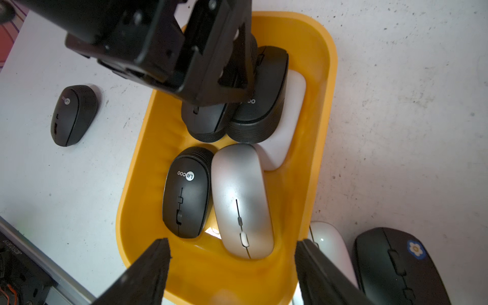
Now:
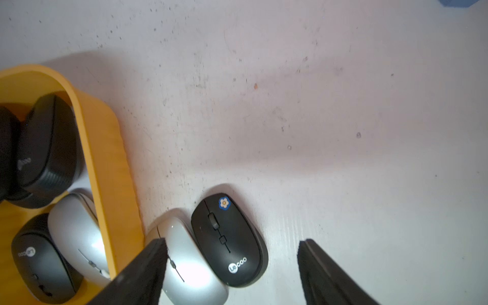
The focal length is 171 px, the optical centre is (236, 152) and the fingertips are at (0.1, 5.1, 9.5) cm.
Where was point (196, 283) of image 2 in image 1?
out of view
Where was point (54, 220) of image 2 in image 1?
[222, 159]
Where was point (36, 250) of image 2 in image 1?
[194, 177]
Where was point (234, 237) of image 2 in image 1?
[425, 299]
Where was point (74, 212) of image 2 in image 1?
[247, 162]
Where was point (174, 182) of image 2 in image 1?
[339, 188]
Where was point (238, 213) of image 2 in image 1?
[435, 274]
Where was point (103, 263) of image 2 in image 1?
[251, 227]
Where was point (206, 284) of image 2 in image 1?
out of view
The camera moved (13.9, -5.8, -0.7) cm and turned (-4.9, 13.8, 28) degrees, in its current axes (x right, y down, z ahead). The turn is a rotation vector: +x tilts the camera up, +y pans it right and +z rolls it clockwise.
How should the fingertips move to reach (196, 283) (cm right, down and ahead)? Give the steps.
In image 1: out of view, so can't triangulate
Depth ≈ 17.9 cm
Right of the camera ≈ -4.2 cm
Down from the camera ≈ 12.8 cm
From the fingertips = (right, down, depth) - fingertips = (-4.2, 12.8, 17.9) - (0.1, 5.1, 9.5) = (-4.3, 7.7, 8.4) cm
Is that point where the fingertips would close? no
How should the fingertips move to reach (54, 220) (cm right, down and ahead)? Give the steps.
In image 1: (222, 159)
Lens distortion: small
With the camera's turn undone = (222, 159) rotated by (4.9, -13.8, -28) degrees = (182, 161)
Parallax in x = 182 - 54 = 128 px
Pixels from centre = 182 - 236 = -54 px
Depth = (focal length × move right - pixels from centre × move ahead) / parallax = (171 × 13.9 - (-54) × (-0.7)) / 128 = (2376.9 - 37.8) / 128 = 2339.1 / 128 = 18.3 cm
Right of the camera ≈ -19.6 cm
Down from the camera ≈ 6.8 cm
From the fingertips = (right, down, depth) - fingertips = (-19.6, 6.8, 18.3) - (0.1, 5.1, 9.5) = (-19.7, 1.7, 8.8) cm
Is that point where the fingertips would close? no
